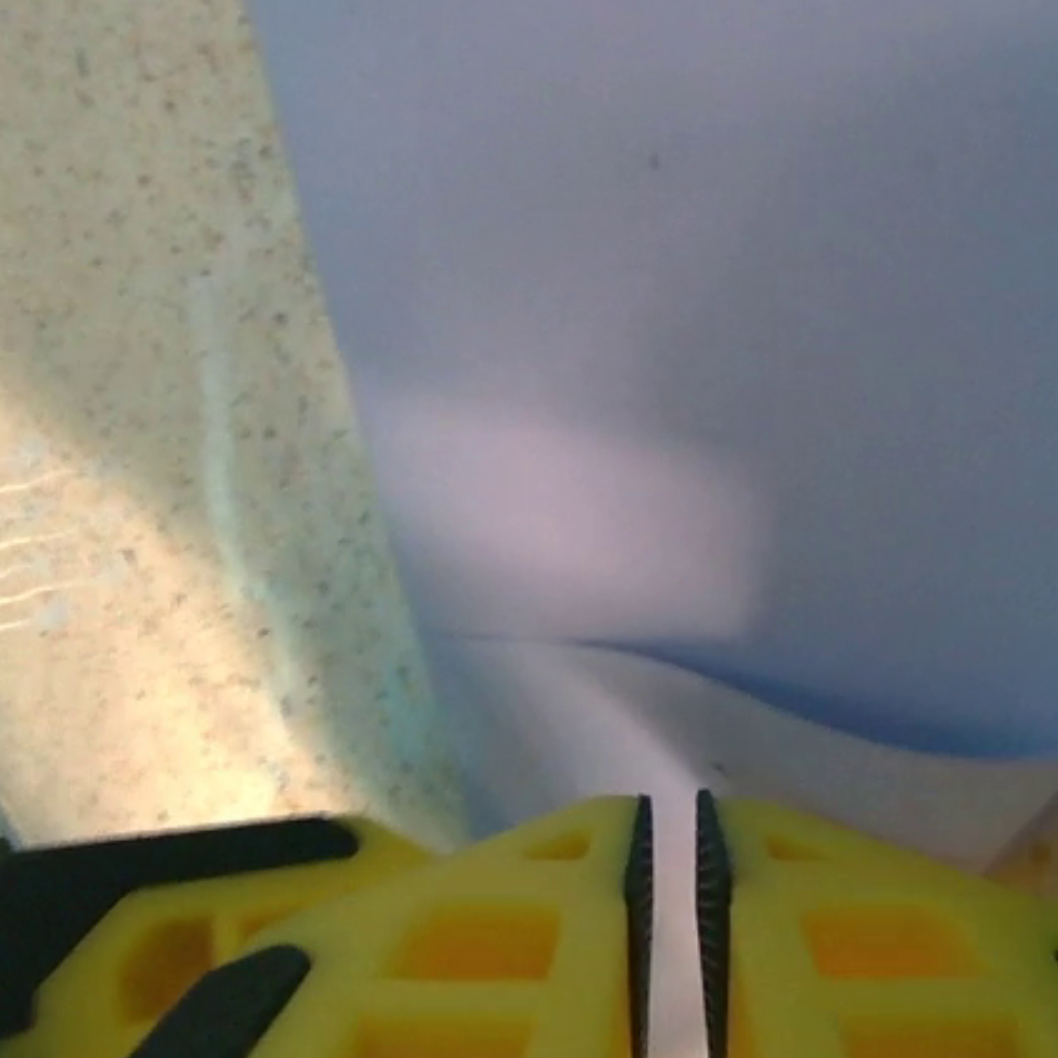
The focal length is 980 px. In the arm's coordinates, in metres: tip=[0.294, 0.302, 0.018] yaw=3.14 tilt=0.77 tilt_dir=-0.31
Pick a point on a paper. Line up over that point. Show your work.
Paper: at (734, 296)
Where the gripper would land: (747, 796)
Gap right in the picture ≈ -0.001 m
Gap up in the picture ≈ 0.051 m
Picture right, in the arm's axes = (cos(yaw), sin(yaw)) = (cos(3.14), sin(3.14)) = (-1.000, 0.002)
Picture up, in the arm's axes = (-sin(yaw), cos(yaw)) = (-0.002, -1.000)
Move = gap right * picture right + gap up * picture up = -0.001 * (-1.000, 0.002) + 0.051 * (-0.002, -1.000) = (0.001, -0.051) m
New position = tip + move = (0.294, 0.302) + (0.001, -0.051) = (0.295, 0.251) m
Length of the move = sqrt(0.001^2 + (-0.051)^2) = 0.051 m
Lined up to begin with (within 0.02 m)? 0.051 >= 0.02, so no
